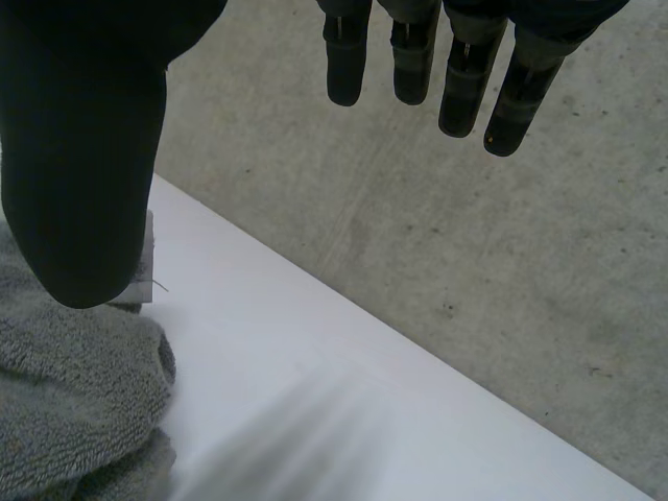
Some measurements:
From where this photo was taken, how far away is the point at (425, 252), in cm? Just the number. 62.6
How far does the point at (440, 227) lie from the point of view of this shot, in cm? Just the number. 61.4
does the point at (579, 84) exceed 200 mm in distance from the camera yes
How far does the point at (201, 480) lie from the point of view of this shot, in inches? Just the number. 12.8
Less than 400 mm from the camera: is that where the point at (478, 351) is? no
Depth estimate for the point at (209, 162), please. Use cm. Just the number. 77.8
